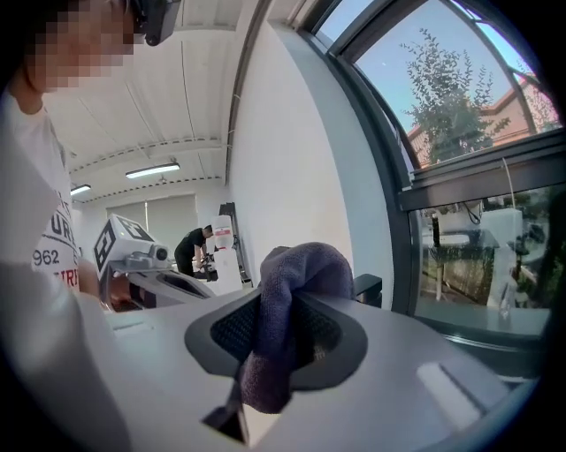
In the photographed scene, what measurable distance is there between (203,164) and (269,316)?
3.905 metres

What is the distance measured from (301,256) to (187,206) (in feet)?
15.212

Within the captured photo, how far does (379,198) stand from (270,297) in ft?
1.532

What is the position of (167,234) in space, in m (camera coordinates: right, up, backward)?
(-3.398, -0.334, -3.352)

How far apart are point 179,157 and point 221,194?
1730mm

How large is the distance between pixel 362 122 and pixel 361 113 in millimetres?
45

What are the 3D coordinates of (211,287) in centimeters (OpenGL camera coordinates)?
(-101.2, -95.5, -175.8)

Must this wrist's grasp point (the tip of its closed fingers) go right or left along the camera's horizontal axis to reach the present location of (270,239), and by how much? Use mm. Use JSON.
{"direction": "left", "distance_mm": 61}

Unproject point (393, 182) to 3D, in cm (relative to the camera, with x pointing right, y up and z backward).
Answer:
(40.2, 14.6, -38.1)

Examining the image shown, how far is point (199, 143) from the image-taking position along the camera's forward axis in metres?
2.142

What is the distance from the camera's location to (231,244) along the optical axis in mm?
1743

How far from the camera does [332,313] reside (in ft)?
0.211

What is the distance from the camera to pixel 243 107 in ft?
4.013

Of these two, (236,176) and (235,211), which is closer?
(236,176)

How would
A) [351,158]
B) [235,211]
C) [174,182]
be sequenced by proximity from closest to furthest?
[351,158], [235,211], [174,182]

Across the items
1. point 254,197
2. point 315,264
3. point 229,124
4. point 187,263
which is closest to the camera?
point 315,264

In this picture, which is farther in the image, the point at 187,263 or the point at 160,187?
the point at 160,187

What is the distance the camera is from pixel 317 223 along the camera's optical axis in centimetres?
41.7

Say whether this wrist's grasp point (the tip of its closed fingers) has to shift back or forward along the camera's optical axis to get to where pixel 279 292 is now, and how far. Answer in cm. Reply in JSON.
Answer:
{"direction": "back", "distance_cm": 2.2}

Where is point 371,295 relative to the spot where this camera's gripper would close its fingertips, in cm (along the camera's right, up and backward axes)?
(15.0, -5.9, -6.3)

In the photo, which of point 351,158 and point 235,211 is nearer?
point 351,158

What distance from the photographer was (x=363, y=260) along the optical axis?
1.046 feet

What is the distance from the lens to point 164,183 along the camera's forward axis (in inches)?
131.65

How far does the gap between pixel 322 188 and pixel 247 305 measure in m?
0.367

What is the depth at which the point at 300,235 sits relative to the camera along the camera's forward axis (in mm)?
535

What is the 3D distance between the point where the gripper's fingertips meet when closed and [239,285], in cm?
179.0

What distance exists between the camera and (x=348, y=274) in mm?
100
